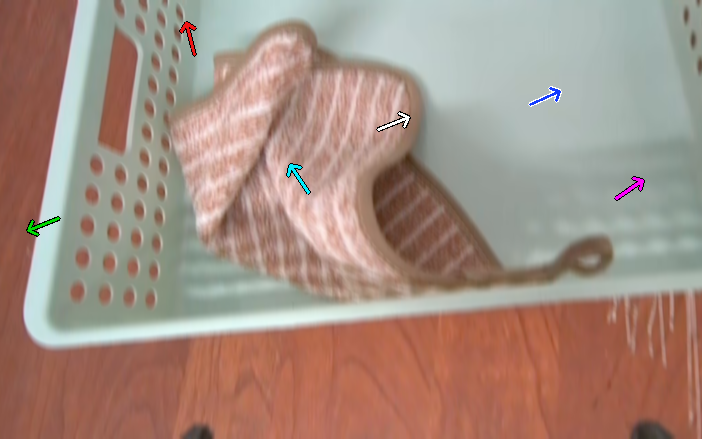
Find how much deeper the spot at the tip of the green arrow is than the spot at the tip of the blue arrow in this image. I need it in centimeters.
Looks like 10.9 centimeters.
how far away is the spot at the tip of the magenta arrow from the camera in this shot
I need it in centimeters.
22.8 centimeters.
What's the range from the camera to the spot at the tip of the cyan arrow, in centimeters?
Estimated at 26.0 centimeters.
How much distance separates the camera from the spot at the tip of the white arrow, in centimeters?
About 26.6 centimeters.
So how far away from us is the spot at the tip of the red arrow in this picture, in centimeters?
Around 33.8 centimeters.
